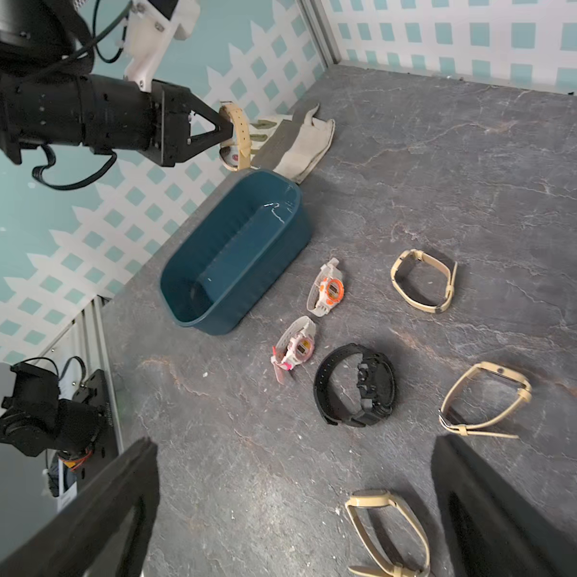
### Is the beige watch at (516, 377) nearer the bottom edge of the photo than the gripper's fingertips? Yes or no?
No.

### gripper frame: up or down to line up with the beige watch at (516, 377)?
It's down in the gripper's frame.

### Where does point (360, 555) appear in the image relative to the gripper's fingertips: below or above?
In the image, point (360, 555) is below the gripper's fingertips.

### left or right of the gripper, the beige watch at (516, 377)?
Right for the beige watch at (516, 377).

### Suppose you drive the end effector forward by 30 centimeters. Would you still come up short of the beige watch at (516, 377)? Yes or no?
no

